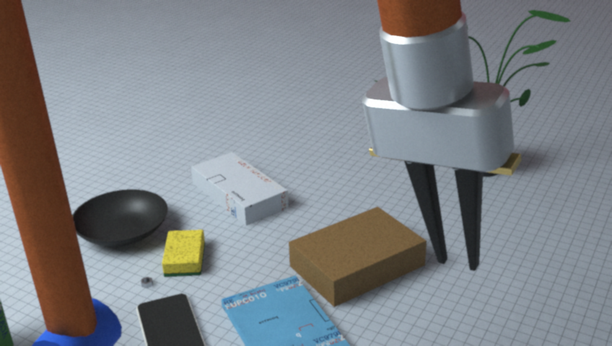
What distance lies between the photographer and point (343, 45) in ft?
6.541

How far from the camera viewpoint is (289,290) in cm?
107.5

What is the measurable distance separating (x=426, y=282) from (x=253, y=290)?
25.8cm

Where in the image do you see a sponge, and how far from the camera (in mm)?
(183, 253), 1139 mm

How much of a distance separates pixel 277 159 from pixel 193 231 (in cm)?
31.2

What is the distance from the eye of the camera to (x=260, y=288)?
1.081 meters

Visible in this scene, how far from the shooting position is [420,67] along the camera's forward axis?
1.465 ft

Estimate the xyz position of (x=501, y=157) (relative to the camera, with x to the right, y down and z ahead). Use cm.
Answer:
(12.5, -1.0, 47.1)

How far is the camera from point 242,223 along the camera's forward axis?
1.256m

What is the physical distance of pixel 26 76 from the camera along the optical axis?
611 mm

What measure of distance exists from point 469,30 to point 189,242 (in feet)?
4.015

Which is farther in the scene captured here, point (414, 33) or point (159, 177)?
point (159, 177)

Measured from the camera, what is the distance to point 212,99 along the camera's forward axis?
5.609 feet

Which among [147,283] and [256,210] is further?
[256,210]

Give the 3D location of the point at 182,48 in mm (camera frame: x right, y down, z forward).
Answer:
(-334, -338, 2006)

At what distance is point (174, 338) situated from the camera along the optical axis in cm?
100.2

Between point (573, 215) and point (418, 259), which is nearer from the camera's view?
point (418, 259)

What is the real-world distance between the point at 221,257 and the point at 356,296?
0.233 metres
